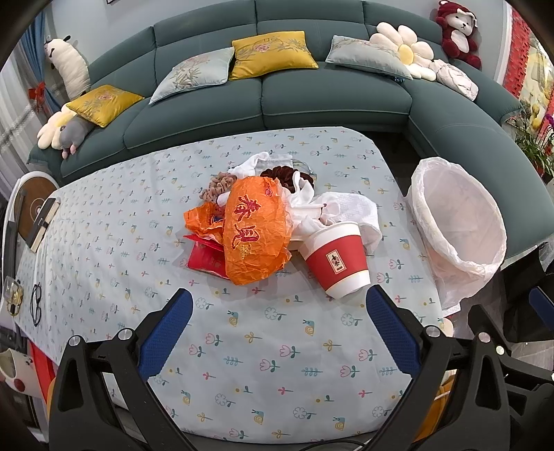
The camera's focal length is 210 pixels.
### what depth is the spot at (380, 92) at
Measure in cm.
72.1 cm

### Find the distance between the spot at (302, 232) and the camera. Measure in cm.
26.5 cm

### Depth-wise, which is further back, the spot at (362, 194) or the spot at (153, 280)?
the spot at (362, 194)

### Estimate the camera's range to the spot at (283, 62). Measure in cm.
78.3 cm

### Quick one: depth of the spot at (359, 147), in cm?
41.5 cm

